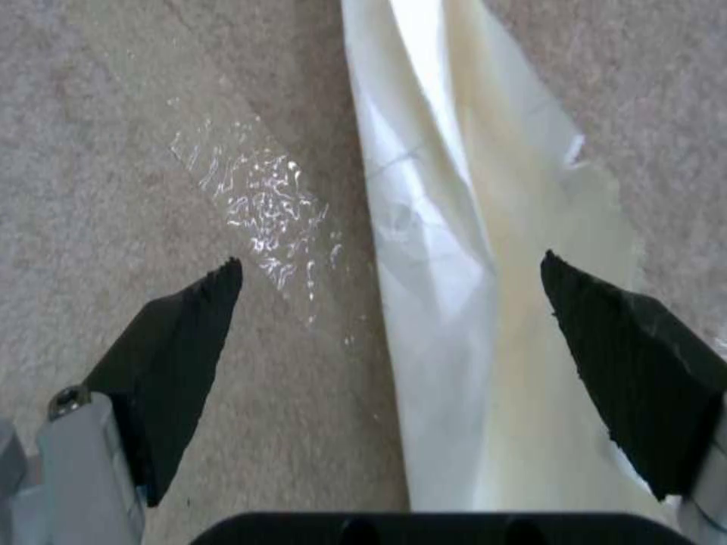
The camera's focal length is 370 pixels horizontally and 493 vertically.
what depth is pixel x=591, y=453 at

0.179 m

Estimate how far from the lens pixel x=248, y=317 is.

0.173 m

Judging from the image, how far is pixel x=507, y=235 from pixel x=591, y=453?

0.089 m

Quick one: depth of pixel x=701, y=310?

0.195 m

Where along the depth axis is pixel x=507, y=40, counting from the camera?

0.209 m

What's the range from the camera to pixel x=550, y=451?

0.179 m

